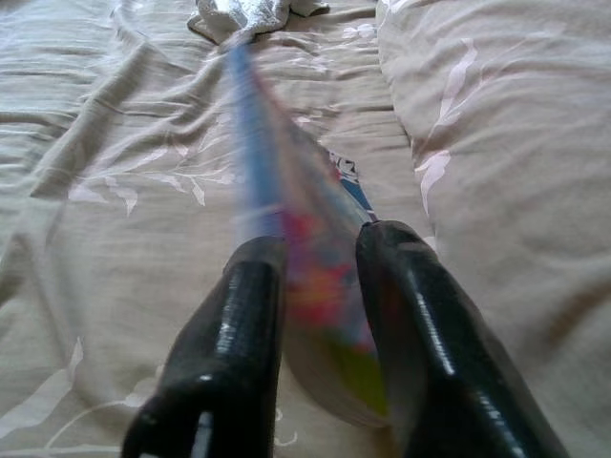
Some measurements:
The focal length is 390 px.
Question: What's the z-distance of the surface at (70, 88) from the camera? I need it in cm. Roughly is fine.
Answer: Maybe 41 cm.

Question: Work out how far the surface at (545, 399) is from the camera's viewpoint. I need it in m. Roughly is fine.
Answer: About 0.17 m from the camera.

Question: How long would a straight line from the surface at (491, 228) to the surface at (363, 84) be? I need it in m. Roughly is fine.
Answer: Around 0.25 m, point to point.

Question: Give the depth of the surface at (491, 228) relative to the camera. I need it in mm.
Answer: It's roughly 211 mm from the lens.

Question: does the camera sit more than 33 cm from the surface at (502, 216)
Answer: no

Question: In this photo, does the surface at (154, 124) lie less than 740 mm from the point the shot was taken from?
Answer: yes

